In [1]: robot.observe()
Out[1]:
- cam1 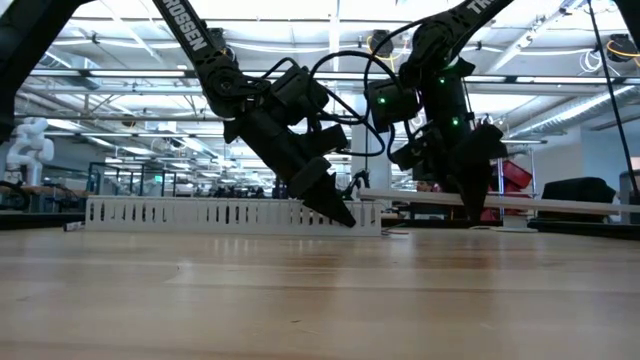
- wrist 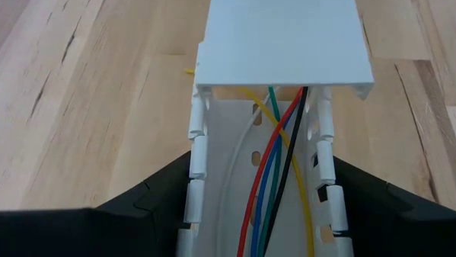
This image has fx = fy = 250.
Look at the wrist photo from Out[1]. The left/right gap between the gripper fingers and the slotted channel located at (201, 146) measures 2 cm to the left.
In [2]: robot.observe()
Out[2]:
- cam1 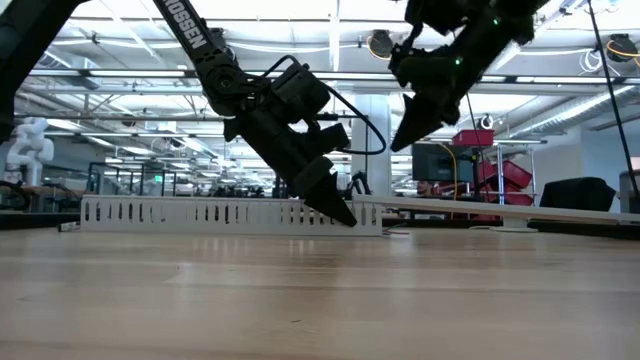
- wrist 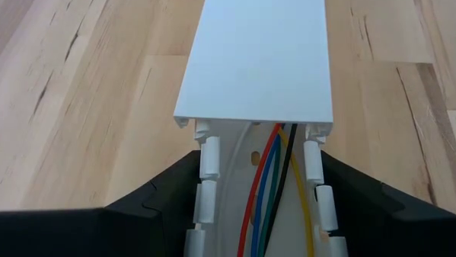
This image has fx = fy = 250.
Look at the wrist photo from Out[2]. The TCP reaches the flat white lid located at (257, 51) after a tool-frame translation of 0 cm to the left, 5 cm up and 0 cm back.
